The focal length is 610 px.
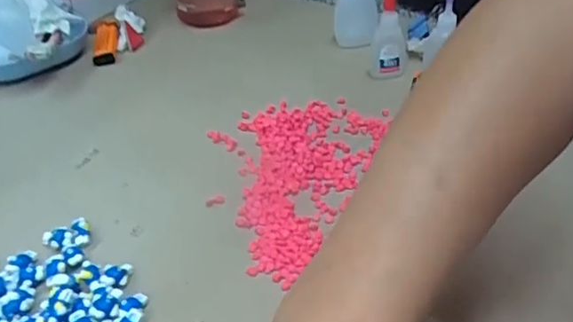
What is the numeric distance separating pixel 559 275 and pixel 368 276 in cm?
22.9

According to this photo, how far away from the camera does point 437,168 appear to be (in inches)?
9.61

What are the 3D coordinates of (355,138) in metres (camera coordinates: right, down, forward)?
(0.060, -0.019, 0.527)

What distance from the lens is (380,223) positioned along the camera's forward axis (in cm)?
24.0

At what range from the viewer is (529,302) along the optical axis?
0.38m

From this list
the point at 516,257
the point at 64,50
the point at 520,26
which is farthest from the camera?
the point at 64,50

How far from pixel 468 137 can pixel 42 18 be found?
21.21 inches

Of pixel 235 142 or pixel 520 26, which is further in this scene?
pixel 235 142

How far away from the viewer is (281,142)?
50.9 cm

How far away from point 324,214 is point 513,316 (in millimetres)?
147

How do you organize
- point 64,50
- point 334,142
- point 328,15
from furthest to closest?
point 328,15
point 64,50
point 334,142

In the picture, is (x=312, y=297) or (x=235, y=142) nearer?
(x=312, y=297)

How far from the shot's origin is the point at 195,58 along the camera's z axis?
709 millimetres

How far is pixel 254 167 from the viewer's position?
19.51 inches

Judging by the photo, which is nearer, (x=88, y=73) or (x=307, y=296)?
(x=307, y=296)

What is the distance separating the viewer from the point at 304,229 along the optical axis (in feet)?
1.41

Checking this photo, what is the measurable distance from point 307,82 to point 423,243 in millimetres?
459

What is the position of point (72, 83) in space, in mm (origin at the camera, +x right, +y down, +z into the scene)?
(-229, -83, 655)

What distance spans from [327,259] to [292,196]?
22.5 centimetres

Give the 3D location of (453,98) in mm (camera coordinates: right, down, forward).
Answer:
(72, -27, 262)

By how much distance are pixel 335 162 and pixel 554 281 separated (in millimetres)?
184

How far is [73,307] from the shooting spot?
0.37 meters

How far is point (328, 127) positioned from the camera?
0.54 metres
